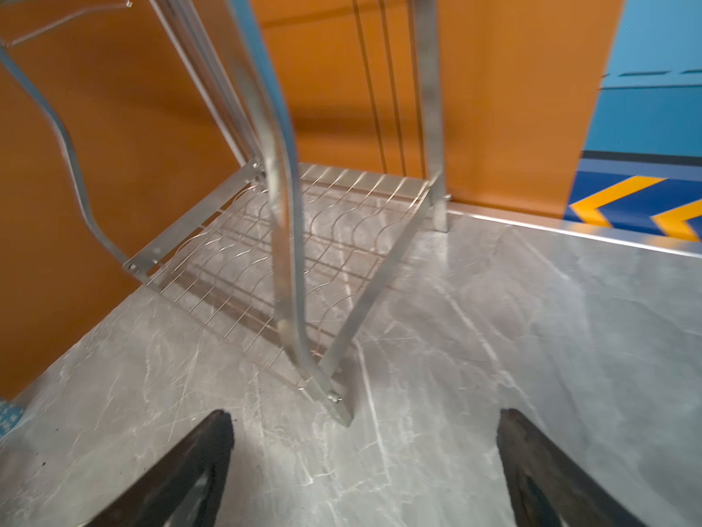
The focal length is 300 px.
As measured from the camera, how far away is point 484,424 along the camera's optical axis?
25.6 centimetres

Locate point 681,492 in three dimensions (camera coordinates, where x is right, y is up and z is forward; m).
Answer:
(0.231, -0.149, 0.197)

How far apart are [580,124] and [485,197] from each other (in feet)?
0.48

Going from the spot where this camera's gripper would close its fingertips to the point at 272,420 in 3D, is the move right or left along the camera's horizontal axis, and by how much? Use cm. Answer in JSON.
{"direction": "left", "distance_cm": 8.5}

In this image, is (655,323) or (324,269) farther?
(324,269)

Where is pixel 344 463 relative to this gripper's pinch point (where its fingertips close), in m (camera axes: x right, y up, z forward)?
(-0.011, -0.117, 0.172)

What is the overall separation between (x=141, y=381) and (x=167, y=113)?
1.395 feet

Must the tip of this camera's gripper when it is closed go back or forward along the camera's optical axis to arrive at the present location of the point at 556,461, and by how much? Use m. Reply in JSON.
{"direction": "back", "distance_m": 0.029}

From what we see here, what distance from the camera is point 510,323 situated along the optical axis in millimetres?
308

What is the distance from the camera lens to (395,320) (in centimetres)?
34.6

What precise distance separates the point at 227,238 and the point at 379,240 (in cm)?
28.7

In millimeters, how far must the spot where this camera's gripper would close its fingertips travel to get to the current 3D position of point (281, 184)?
114

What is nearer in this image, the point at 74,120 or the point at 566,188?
the point at 566,188

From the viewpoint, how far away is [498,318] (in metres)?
0.32

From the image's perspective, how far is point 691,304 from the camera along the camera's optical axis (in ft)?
0.88

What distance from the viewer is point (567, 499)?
6.0 centimetres

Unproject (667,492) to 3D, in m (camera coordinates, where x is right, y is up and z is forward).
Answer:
(0.223, -0.150, 0.199)

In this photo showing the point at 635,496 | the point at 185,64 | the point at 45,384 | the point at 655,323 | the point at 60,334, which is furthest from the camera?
the point at 185,64

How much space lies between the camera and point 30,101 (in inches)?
16.29

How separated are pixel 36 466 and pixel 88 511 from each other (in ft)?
0.35

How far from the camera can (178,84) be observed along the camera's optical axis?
54.8 cm

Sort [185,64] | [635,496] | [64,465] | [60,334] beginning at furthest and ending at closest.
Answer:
[185,64]
[60,334]
[64,465]
[635,496]

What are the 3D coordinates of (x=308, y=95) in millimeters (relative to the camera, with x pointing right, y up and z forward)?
(-71, 267, 502)

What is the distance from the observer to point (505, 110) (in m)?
0.35

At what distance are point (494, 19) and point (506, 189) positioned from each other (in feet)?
0.64

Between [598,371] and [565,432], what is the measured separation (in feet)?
0.21

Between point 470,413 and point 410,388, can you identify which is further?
point 410,388
